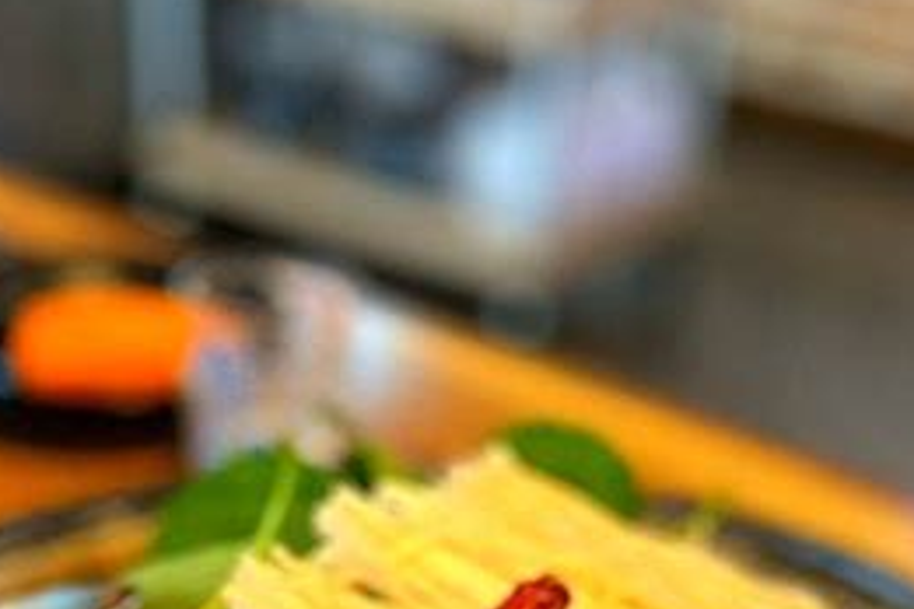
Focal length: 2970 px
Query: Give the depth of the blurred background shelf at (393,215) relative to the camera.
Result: About 2.965 m from the camera.
